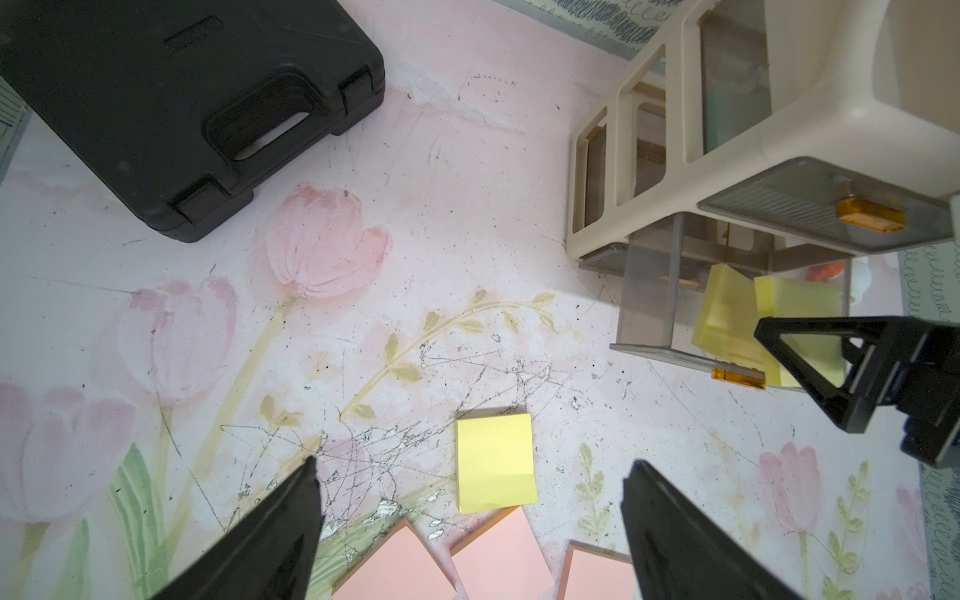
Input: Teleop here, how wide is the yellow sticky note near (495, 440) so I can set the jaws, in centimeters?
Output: About 7.6 cm, judging by the image.
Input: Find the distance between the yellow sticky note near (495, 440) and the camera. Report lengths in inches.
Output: It's roughly 12.9 in from the lens.
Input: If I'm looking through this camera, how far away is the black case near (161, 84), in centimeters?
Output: 25.0 cm, roughly.
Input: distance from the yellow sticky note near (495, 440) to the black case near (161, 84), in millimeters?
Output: The distance is about 386 mm.
